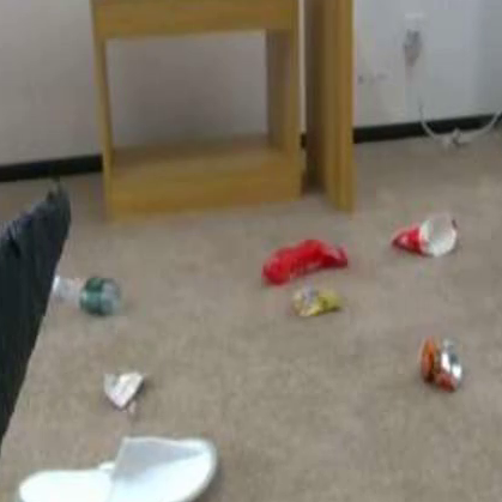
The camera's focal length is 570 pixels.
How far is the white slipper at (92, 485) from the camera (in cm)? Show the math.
Actual size ~ 26.5 cm
Edges: (16, 497), (216, 468)
Apparent size = sqrt((216 - 16)**2 + (497 - 468)**2) = 202 px
Distance = focal length * actual size / apparent size = 570 * 26.5 / 202 = 74.8 cm
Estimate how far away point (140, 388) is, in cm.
98.1
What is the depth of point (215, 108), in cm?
214.9
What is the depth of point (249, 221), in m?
1.629
